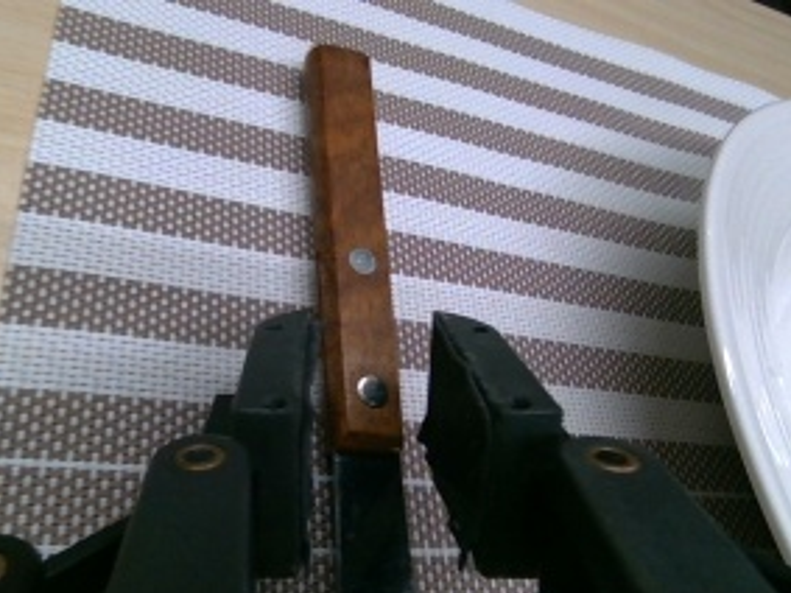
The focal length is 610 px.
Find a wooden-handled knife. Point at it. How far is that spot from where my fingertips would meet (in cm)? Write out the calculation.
Where the fingertips would meet: at (373, 376), depth ≈ 11.4 cm
Wooden-handled knife: at (359, 351), depth ≈ 9.9 cm
Forward = object depth - fingertip depth = 9.9 - 11.4 = -1.5 cm
Right of the fingertips ≈ -0.3 cm
Down from the fingertips ≈ -0.5 cm
Total distance = sqrt(forward^2 + right^2 + down^2) = sqrt((-1.5)^2 + (-0.3)^2 + (-0.5)^2) = 1.6 cm
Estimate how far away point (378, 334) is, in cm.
10.2
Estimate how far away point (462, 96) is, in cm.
17.1
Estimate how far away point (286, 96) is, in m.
0.147
